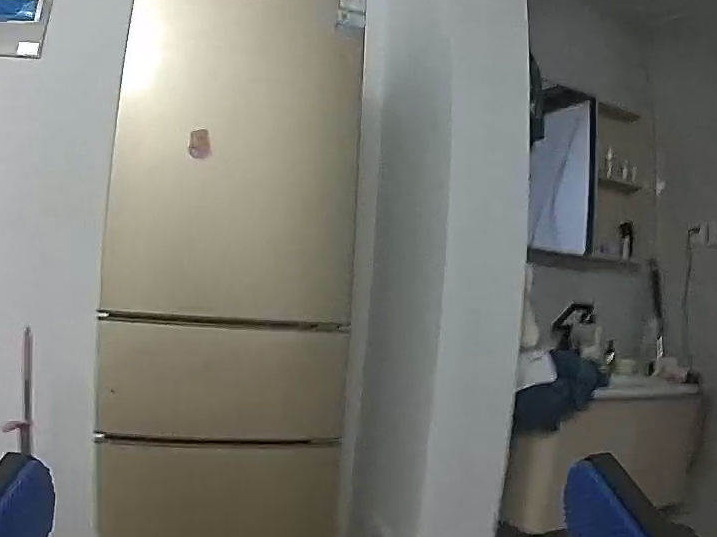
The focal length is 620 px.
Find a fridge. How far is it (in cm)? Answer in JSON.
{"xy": [230, 211], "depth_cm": 122.8}
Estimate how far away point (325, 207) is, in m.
1.28
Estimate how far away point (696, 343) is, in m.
1.95
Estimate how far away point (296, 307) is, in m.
1.27
